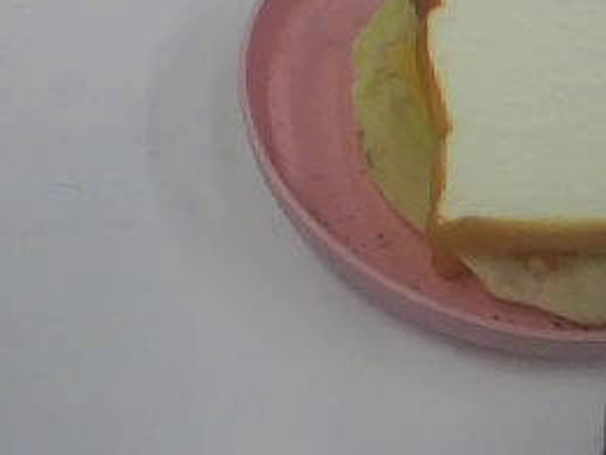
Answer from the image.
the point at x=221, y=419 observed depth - 372mm.
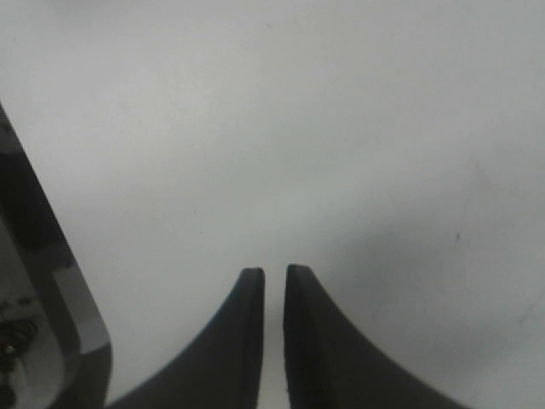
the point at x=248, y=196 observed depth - 236mm.
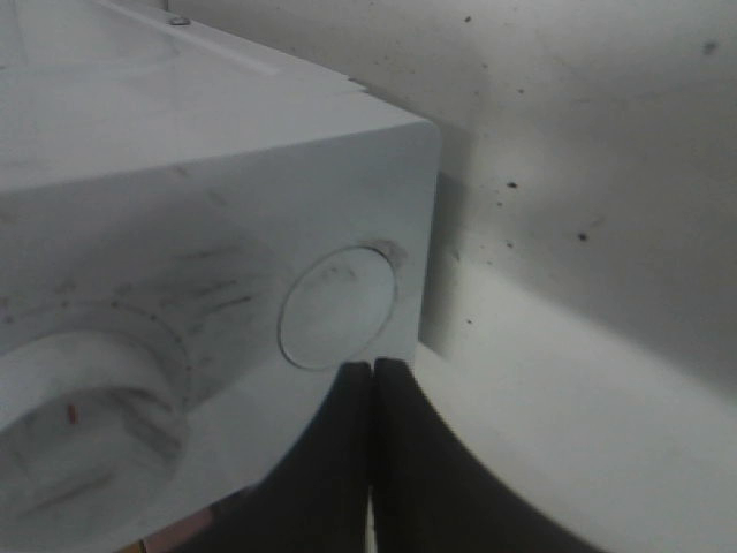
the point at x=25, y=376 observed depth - 97mm.
